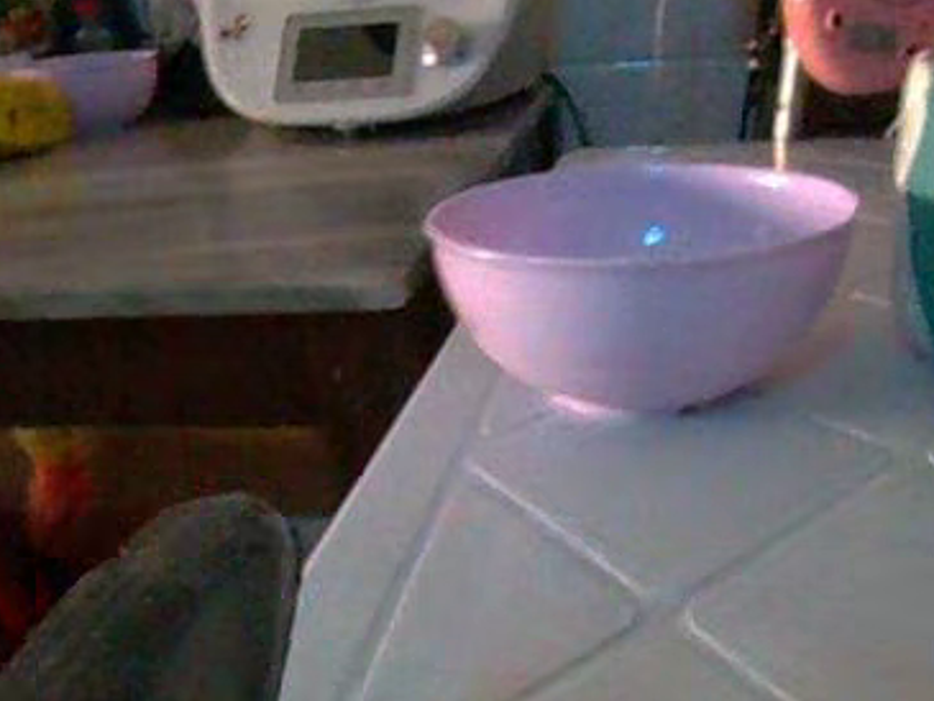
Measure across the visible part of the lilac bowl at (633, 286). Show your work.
Physical span: about 12.1 cm
Edge pixels: (443, 286), (835, 286)
Span in the image = 835 - 443 = 392 px
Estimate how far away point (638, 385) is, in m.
0.321
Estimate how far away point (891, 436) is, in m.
0.320
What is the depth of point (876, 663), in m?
0.224
